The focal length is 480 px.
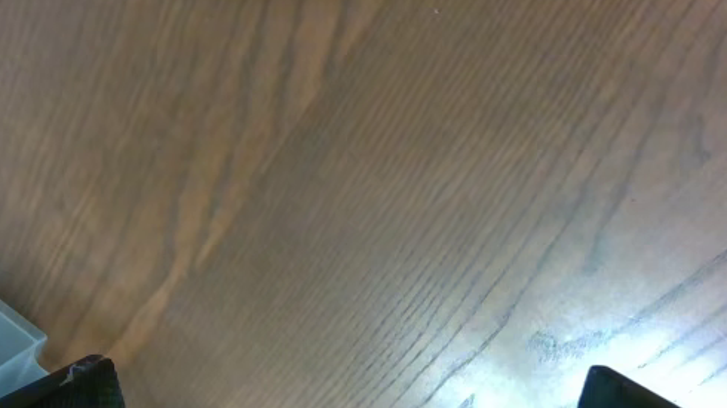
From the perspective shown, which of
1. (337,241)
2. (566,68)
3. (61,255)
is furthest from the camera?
(61,255)

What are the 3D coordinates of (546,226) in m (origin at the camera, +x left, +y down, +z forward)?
(-0.099, 0.012, 0.264)

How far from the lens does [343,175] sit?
0.276 m

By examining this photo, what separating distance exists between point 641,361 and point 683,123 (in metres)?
0.129

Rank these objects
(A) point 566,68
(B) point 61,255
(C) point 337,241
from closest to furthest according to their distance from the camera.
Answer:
(A) point 566,68, (C) point 337,241, (B) point 61,255

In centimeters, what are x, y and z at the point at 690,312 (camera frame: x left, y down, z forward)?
(-17.5, 5.8, 26.1)

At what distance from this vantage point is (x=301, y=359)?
0.994ft

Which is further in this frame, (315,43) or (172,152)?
(172,152)

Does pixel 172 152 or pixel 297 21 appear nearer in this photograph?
pixel 297 21

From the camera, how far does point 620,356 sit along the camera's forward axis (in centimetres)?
27.1

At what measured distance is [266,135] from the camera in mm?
279

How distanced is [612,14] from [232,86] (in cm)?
20.1

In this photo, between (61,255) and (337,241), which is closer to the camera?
(337,241)

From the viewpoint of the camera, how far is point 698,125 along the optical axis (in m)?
0.245

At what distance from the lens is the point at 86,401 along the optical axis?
8.6 cm

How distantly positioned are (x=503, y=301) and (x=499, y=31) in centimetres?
14.6

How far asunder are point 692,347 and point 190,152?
305 millimetres

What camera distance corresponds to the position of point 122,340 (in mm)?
322

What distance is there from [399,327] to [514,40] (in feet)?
0.558

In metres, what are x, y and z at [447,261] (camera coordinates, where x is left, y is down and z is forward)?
(-0.047, 0.033, 0.276)

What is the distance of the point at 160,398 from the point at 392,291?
0.186 m

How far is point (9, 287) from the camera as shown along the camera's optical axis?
330mm

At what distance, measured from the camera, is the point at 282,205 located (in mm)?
285
